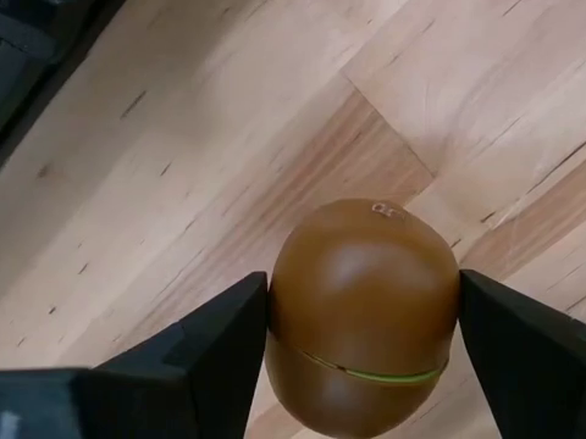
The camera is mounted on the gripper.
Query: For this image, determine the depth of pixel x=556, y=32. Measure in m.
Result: 0.103 m.
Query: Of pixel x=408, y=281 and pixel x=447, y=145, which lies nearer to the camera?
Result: Pixel x=408, y=281.
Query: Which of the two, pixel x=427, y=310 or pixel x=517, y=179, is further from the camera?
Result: Pixel x=517, y=179.
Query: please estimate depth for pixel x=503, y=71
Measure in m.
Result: 0.108 m.
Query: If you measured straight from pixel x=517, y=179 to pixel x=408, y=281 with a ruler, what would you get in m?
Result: 0.057 m.
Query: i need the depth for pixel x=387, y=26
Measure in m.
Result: 0.108 m.
